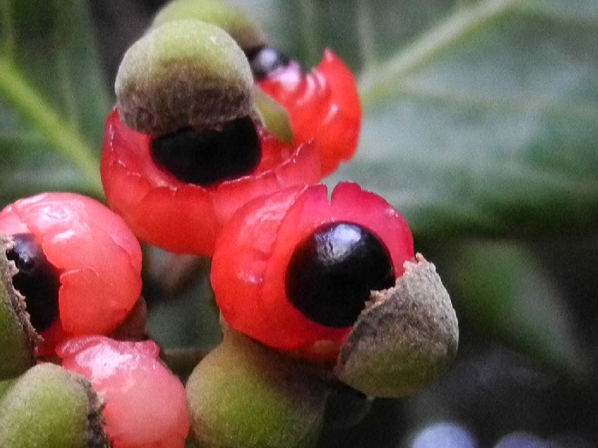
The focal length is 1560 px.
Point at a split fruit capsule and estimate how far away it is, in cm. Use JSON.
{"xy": [336, 288], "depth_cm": 8.6}
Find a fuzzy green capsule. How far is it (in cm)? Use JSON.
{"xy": [254, 408], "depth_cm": 8.9}
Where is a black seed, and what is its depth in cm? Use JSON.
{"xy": [338, 273], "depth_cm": 8.6}
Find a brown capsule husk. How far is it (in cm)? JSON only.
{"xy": [401, 336], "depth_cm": 8.6}
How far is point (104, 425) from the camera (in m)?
0.087
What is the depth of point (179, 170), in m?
0.095
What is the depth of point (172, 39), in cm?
9.1
